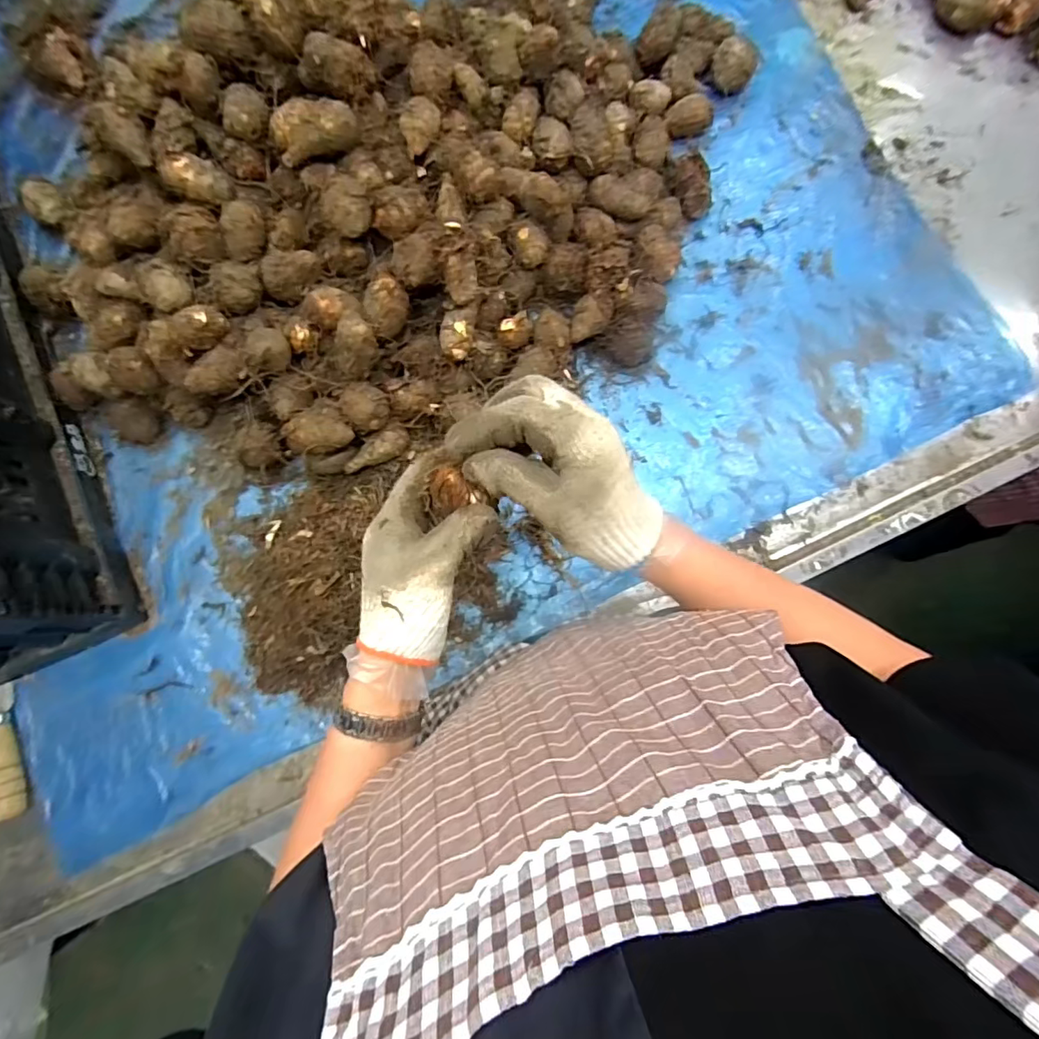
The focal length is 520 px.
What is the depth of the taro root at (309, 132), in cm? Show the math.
Endpoints: (269, 128), (360, 128)
Physical size ≈ 8.5 cm
Size in the image = 360 - 269 = 91 px
Distance = focal length * physical size / size in the image = 520 * 8.5 / 91 = 48.6 cm
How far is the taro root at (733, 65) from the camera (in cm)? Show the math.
Endpoints: (733, 34), (733, 95)
Physical size ≈ 6.8 cm
Size in the image = 95 - 34 = 61 px
Distance = focal length * physical size / size in the image = 520 * 6.8 / 61 = 58.0 cm
